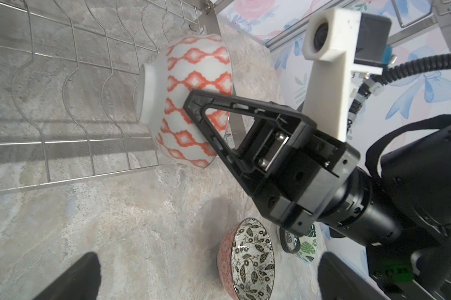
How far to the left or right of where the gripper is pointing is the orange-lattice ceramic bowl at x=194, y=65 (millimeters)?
left 11

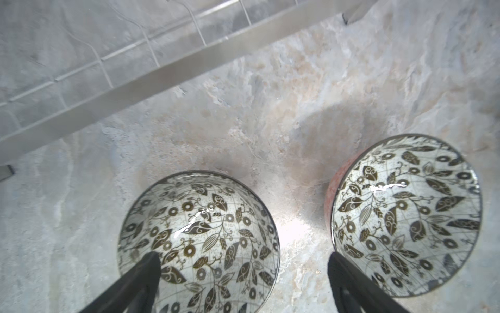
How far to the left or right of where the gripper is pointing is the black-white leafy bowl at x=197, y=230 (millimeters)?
left 48

